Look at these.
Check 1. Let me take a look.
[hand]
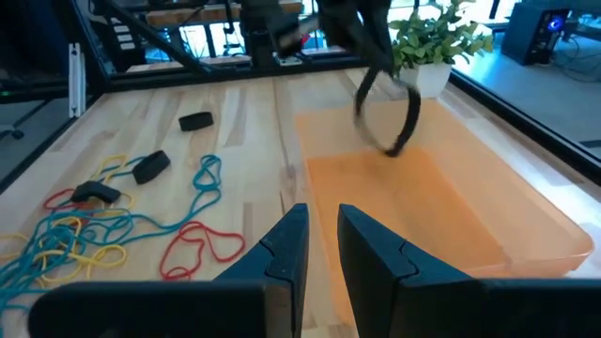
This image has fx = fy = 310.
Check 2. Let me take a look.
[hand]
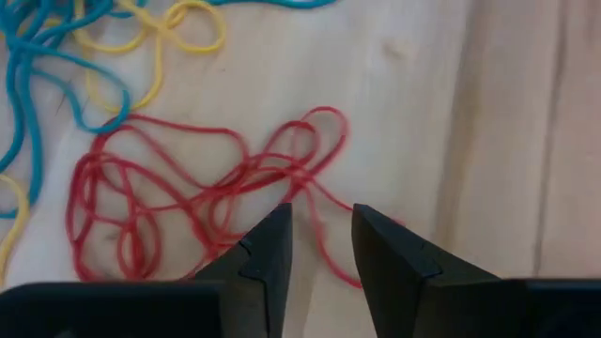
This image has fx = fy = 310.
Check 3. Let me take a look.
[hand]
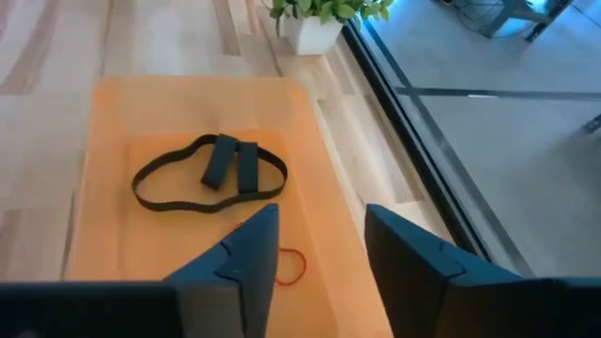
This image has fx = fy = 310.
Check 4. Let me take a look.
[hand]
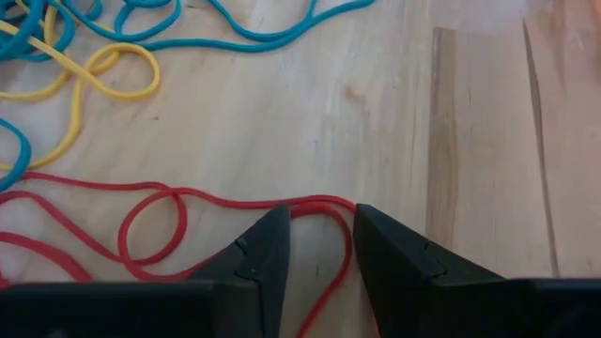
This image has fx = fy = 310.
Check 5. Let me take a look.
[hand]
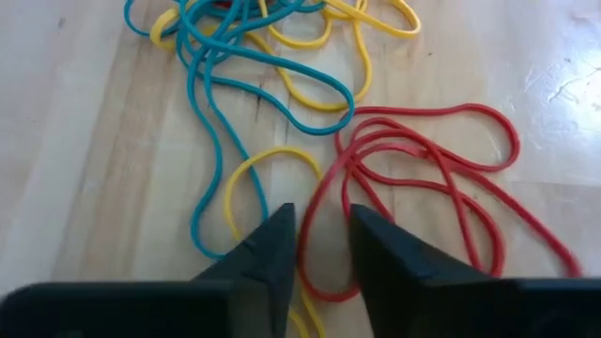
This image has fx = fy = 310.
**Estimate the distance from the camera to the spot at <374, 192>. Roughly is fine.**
Close to 11 cm.

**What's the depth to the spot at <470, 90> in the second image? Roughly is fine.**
I'd say 14 cm.

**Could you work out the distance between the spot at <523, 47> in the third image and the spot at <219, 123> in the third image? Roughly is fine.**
Just about 362 cm.

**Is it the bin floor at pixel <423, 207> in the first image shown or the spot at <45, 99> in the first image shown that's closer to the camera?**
Pretty sure it's the bin floor at pixel <423, 207> in the first image shown.

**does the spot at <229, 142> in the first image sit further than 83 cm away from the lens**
no

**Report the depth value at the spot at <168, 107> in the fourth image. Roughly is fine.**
Looks like 13 cm.

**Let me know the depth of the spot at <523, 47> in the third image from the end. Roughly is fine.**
I'd estimate 293 cm.

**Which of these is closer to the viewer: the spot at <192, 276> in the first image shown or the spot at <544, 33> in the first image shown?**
The spot at <192, 276> in the first image shown is closer.

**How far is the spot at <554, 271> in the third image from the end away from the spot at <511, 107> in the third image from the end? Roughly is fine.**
Just about 127 cm.

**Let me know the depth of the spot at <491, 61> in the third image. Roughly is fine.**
259 cm.

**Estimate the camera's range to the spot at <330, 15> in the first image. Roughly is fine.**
Maybe 29 cm.

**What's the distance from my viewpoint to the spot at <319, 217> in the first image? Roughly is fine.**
Maybe 33 cm.

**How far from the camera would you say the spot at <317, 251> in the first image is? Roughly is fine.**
About 30 cm.

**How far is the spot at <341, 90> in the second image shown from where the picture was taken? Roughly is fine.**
Depth: 15 cm.

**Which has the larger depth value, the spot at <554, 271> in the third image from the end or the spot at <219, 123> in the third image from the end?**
The spot at <554, 271> in the third image from the end is further away.

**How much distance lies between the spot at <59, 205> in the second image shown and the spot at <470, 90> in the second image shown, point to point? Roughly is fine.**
Somewhere around 20 cm.

